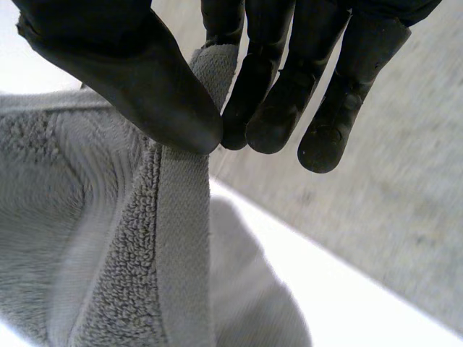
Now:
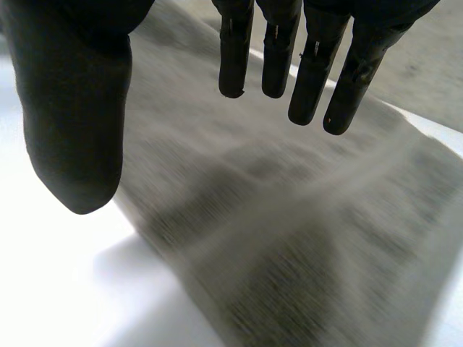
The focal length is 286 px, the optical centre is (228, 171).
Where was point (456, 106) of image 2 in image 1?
[347, 239]
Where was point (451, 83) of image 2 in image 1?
[341, 215]
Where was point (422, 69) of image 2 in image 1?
[317, 197]
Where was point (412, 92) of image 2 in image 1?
[308, 218]
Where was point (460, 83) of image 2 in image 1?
[348, 217]
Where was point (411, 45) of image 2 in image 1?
[307, 173]
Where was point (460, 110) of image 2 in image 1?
[350, 244]
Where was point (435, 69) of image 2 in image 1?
[327, 200]
